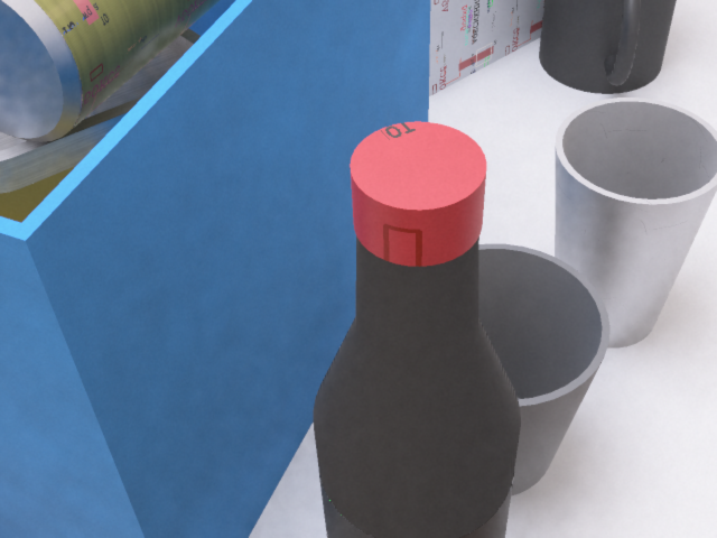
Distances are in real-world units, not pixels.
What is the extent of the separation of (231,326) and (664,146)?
22.6 cm

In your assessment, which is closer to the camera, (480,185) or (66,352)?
(480,185)

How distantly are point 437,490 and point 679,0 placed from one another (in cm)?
53.4

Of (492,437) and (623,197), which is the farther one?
(623,197)

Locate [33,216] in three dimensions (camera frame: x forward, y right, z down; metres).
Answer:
(0.221, -0.075, -0.012)

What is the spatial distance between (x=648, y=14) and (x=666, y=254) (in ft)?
0.713

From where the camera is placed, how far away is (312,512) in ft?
1.353

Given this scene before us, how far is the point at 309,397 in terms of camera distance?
43.1 cm

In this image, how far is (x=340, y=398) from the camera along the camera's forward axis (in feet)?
0.850

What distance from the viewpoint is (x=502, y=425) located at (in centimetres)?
26.2

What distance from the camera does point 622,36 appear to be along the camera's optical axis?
1.776 ft

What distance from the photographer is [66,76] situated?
1.032 ft

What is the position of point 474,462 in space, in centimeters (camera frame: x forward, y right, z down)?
(25.7, 3.1, 5.1)

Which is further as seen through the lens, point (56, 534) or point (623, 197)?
point (623, 197)

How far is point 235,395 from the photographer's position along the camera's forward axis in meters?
0.352

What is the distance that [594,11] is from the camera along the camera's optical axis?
1.876 feet

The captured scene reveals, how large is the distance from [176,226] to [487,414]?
0.337 ft

